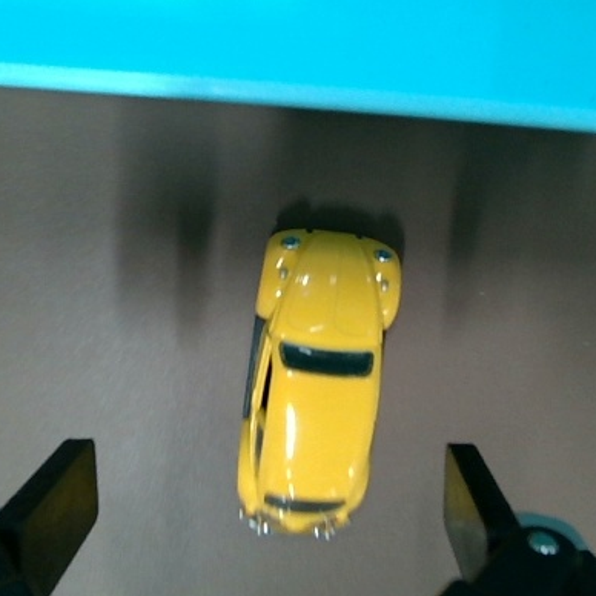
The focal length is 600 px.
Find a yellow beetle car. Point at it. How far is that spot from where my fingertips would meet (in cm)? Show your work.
Where the fingertips would meet: at (276, 456), depth ~ 16.4 cm
Yellow beetle car: at (315, 377), depth ~ 16.8 cm
Forward = object depth - fingertip depth = 16.8 - 16.4 = 0.4 cm
Right of the fingertips ~ 1.1 cm
Down from the fingertips ~ -2.1 cm
Total distance = sqrt(forward**2 + right**2 + down**2) = sqrt(0.4**2 + 1.1**2 + (-2.1)**2) = 2.4 cm
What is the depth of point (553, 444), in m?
0.214
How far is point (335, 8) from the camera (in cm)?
18.6
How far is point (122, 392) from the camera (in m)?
0.200
